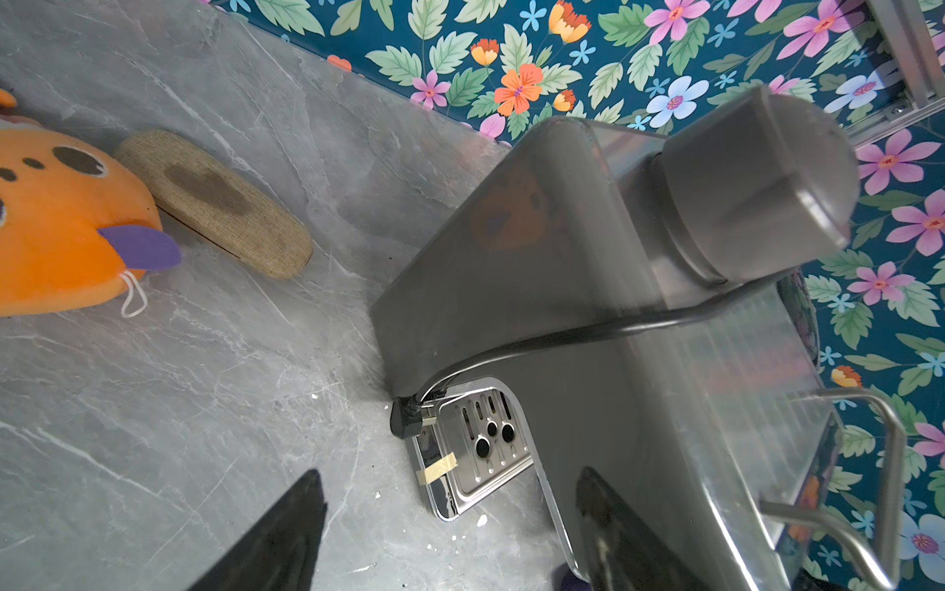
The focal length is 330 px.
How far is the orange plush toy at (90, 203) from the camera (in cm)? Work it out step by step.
True size ≈ 9.8 cm
Opposite edges: (90, 145), (90, 305)
Apparent size = 305 - 145 = 160 px
Depth = focal length × true size / apparent size = 330 × 9.8 / 160 = 20.2 cm
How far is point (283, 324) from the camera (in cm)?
31.1
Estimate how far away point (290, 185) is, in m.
0.36
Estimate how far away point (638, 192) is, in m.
0.15
